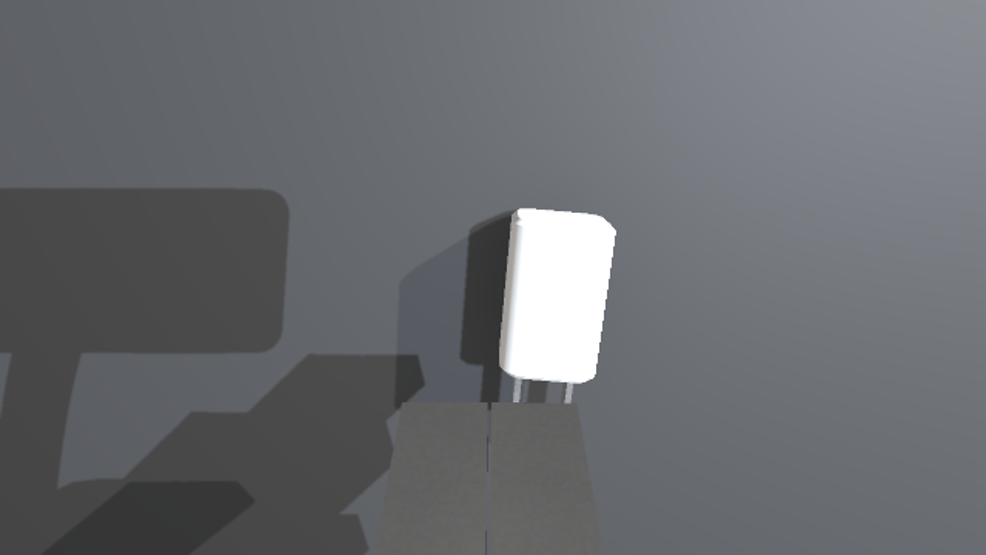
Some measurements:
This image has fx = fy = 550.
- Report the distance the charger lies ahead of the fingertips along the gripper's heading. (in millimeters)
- 34 mm
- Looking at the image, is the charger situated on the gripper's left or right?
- right
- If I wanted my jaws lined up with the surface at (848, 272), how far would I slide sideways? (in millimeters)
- 92 mm right
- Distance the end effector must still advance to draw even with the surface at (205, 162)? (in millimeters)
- 65 mm
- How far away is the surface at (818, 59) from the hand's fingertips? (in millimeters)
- 112 mm
